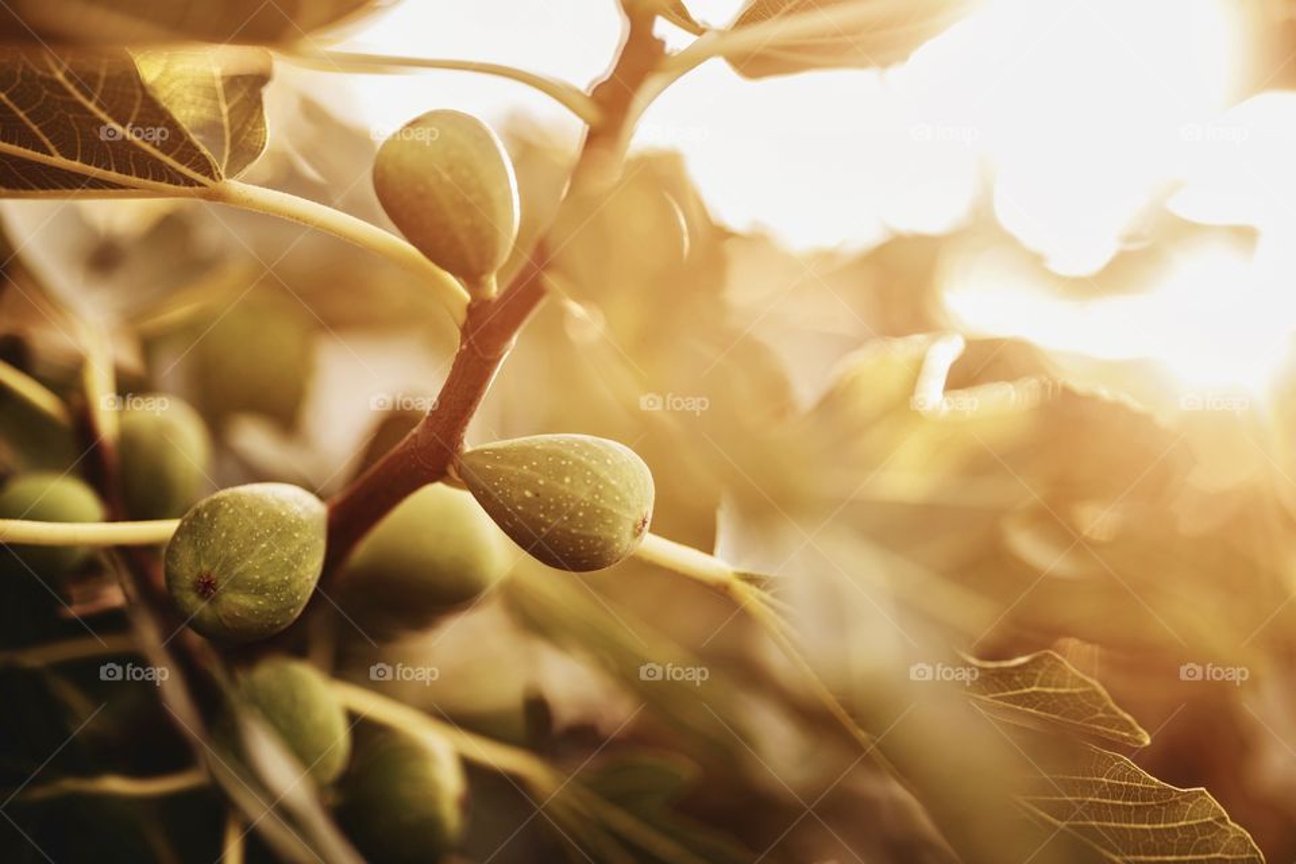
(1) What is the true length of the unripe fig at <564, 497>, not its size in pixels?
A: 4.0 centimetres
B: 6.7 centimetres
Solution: A
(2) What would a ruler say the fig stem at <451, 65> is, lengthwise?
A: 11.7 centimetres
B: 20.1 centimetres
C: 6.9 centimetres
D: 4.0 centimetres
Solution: C
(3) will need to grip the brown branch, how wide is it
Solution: 1.1 centimetres
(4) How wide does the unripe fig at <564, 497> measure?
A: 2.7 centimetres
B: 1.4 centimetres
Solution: A
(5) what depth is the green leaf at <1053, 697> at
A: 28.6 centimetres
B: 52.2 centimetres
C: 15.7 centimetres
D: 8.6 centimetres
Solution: A
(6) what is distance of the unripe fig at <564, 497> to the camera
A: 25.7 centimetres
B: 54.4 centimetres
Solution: A
